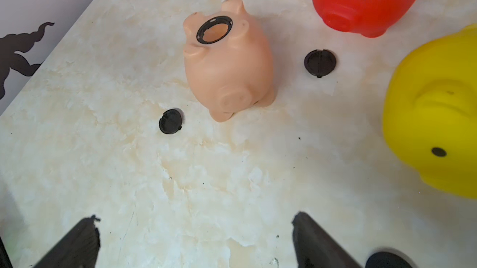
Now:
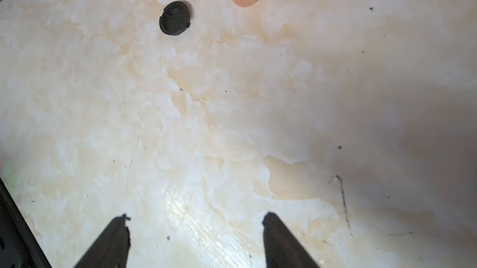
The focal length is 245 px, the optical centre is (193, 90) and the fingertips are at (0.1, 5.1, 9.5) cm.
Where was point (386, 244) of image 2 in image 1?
out of view
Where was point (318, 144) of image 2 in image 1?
[264, 232]
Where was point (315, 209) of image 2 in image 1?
out of view
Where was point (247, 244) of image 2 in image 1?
out of view
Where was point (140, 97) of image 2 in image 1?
[138, 180]
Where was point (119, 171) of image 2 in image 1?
[113, 242]
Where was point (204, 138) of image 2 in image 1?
[184, 219]
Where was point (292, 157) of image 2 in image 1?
[246, 241]
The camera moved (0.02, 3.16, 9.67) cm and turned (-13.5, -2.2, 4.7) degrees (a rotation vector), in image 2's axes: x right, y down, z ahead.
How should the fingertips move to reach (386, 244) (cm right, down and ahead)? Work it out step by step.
In image 1: out of view, so can't triangulate
Depth: about 15.4 cm
Right of the camera: about 12.2 cm
Down from the camera: about 9.0 cm
From the fingertips = (right, down, depth) - fingertips = (12.2, 9.0, 15.4) - (0.1, 5.1, 9.5) = (12.1, 3.9, 5.9) cm
Would closing now pinch that exact spot? no
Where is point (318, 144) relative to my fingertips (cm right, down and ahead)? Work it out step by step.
In image 1: (264, 232)
Lens distortion: small
With the camera's turn undone = (264, 232) rotated by (13.5, 2.2, -4.7) degrees = (275, 158)
Parallax in x = 275 - 318 = -43 px
Pixels from centre = 275 - 193 = 82 px
Depth = (focal length * move right - pixels from centre * move ahead) / parallax = (245 * 0.02 - 82 * 9.67) / (-43) = (4.9 - 792.94) / (-43) = -788.04 / (-43) = 18.3 cm
Right of the camera: about 9.3 cm
Down from the camera: about 3.8 cm
From the fingertips = (right, down, depth) - fingertips = (9.3, 3.8, 18.3) - (0.1, 5.1, 9.5) = (9.2, -1.3, 8.8) cm
Would closing now pinch that exact spot? no
